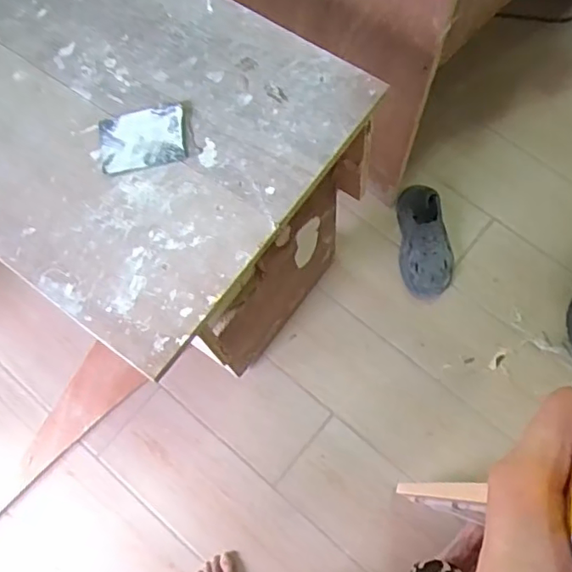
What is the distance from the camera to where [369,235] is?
1393mm

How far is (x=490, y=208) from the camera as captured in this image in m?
1.41

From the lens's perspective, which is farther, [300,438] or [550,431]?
[300,438]

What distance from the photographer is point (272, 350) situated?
4.324 feet

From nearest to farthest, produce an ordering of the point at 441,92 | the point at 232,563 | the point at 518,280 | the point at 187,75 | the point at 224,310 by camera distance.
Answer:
the point at 187,75 → the point at 224,310 → the point at 232,563 → the point at 518,280 → the point at 441,92

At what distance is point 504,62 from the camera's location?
5.191 ft

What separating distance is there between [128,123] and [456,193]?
894 mm

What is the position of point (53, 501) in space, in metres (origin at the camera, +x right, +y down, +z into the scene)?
(-0.478, 0.445, 1.214)

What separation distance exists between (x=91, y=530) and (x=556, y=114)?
57.56 inches

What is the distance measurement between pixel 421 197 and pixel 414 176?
117 mm

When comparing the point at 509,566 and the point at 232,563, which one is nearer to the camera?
the point at 509,566

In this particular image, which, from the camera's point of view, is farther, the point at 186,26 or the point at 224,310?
the point at 224,310

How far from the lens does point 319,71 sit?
2.559ft

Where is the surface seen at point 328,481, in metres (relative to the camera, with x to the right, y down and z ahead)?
(0.088, 0.408, 1.228)

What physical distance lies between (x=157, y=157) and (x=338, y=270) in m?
0.69

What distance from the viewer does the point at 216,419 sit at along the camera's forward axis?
1278 mm

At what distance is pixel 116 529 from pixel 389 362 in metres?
0.67

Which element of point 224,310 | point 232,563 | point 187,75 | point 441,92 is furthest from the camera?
point 441,92

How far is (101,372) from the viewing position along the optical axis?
127.5 cm

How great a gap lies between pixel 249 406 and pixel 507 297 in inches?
24.52

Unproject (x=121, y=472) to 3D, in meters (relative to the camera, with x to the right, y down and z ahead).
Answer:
(-0.345, 0.391, 1.238)

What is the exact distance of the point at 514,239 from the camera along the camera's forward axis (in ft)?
4.41

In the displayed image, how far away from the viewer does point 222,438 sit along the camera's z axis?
126.4cm
